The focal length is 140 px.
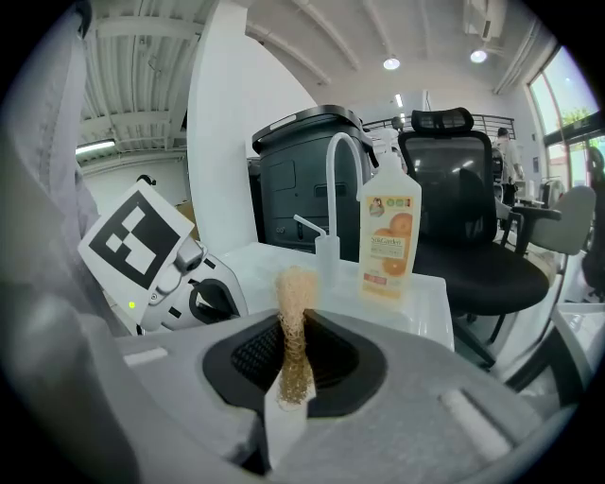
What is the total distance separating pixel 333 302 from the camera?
298 mm

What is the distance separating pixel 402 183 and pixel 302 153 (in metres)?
0.480

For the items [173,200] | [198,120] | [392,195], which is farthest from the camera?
[173,200]

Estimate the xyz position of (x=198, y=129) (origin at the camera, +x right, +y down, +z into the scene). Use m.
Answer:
(-0.415, -0.455, 0.435)

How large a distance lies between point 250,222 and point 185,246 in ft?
1.992

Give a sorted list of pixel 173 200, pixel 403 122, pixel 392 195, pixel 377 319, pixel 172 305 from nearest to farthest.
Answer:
pixel 172 305, pixel 392 195, pixel 377 319, pixel 173 200, pixel 403 122

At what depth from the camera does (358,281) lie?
26.2cm

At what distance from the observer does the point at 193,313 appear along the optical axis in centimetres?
11.6

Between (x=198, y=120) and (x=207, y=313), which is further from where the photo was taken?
(x=198, y=120)

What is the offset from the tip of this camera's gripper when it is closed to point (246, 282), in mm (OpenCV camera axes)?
(-175, 101, 361)

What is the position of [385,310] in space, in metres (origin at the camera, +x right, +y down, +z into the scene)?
(0.163, 0.137, 0.227)

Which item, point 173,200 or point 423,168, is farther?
point 173,200

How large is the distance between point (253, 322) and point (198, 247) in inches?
3.40

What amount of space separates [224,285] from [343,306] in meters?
0.243

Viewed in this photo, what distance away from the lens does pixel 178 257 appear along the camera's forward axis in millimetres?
100

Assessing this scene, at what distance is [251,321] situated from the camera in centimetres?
7.9

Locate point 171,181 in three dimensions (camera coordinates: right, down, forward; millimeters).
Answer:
(-2908, -1306, 2496)

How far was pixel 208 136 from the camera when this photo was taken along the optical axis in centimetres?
47.4

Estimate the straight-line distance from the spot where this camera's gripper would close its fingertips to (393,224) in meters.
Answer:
0.190

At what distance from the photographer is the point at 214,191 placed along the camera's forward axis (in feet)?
1.808

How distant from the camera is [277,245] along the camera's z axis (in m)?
0.740

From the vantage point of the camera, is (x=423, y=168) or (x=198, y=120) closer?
(x=198, y=120)

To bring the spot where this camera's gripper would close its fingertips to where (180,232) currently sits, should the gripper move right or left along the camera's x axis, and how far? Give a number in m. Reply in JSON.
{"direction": "left", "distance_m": 0.092}

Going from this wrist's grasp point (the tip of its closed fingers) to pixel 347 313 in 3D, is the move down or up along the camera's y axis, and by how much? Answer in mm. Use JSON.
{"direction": "down", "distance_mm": 109}

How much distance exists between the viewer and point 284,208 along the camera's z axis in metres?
0.657

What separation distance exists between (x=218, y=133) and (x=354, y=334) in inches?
30.64

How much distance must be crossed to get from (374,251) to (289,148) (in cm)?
56.0
